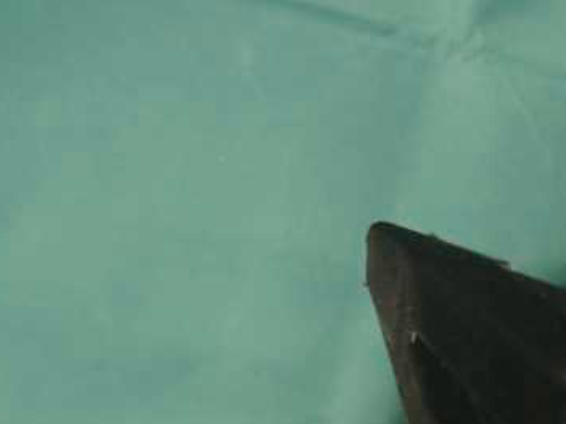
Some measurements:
Checking the point at column 39, row 34 against the point at column 499, row 341, the one with less depth is the point at column 499, row 341.
The photo places the point at column 180, row 323 at a depth of 41.2 cm.
The Euclidean distance from the point at column 2, row 7 to the point at column 180, row 323 measures 14.0 cm.
The range from the camera to the point at column 293, row 129 is 38.7 cm.
The scene depth at the point at column 2, row 7 is 36.6 cm.
Straight-line distance, the point at column 373, row 153 to the point at column 293, row 129: 3.1 cm.
The camera sees the point at column 373, row 153 at a depth of 39.2 cm.
